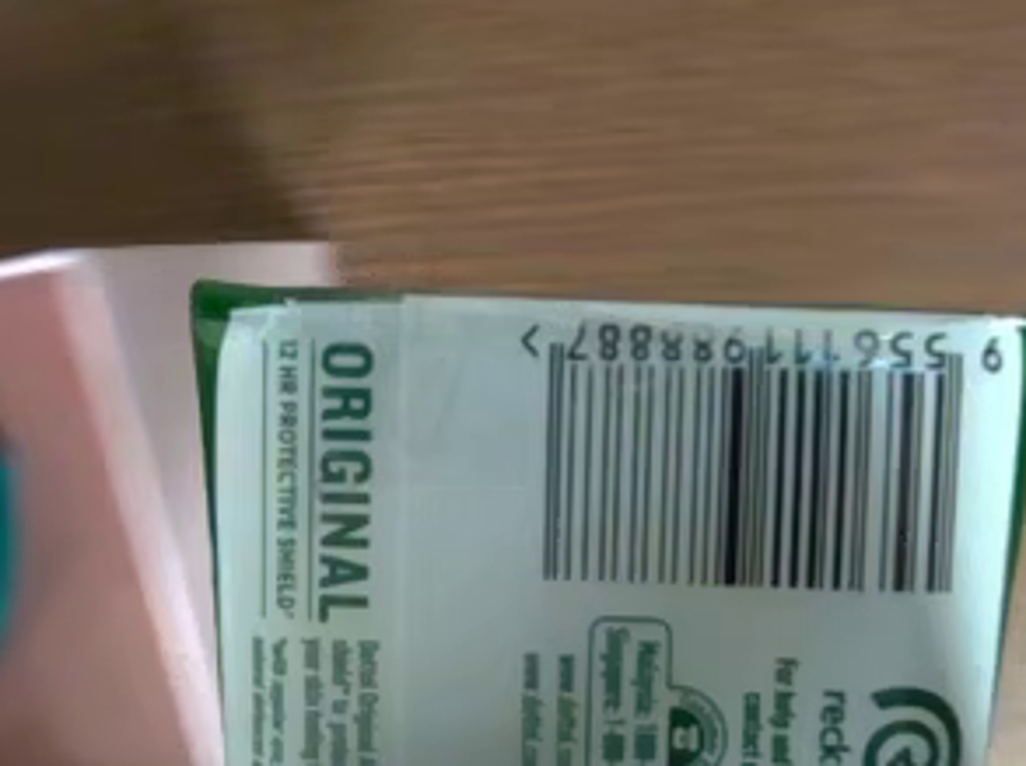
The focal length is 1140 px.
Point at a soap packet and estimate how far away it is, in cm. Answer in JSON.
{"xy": [618, 526], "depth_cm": 6.8}
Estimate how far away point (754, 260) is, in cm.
23.3
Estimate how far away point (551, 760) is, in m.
0.070
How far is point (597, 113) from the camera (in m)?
0.232
